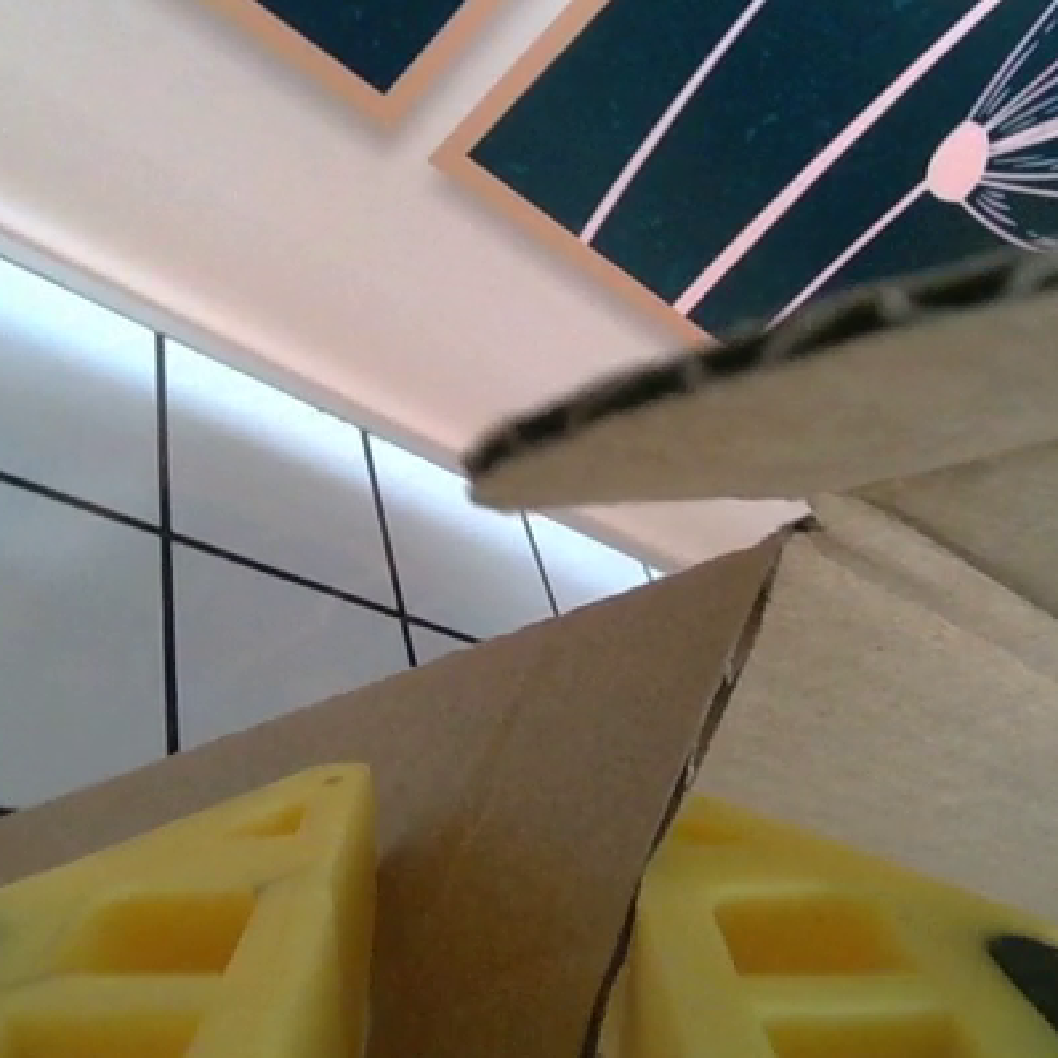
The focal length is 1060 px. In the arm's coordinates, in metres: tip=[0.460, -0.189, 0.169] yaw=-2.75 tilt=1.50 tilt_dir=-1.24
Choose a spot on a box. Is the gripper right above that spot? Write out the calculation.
Box: at (1022, 668)
Spot straight below the gripper: (481, 824)
Gap right in the image ≈ 0.040 m
Gap up in the image ≈ 0.018 m
Image right, in the arm's axes = (cos(yaw), sin(yaw)) = (cos(-2.75), sin(-2.75)) = (-0.924, -0.382)
Image up, in the arm's axes = (-sin(yaw), cos(yaw)) = (0.382, -0.924)
Move = gap right · image right + gap up · image up = 0.040 · (-0.924, -0.382) + 0.018 · (0.382, -0.924) = (-0.030, -0.032) m
New position = tip + move = (0.460, -0.189) + (-0.030, -0.032) = (0.430, -0.221) m
Length of the move = √((-0.030)² + (-0.032)²) = 0.044 m
Lined up (within 0.02 m)? 0.044 ≥ 0.02, so no
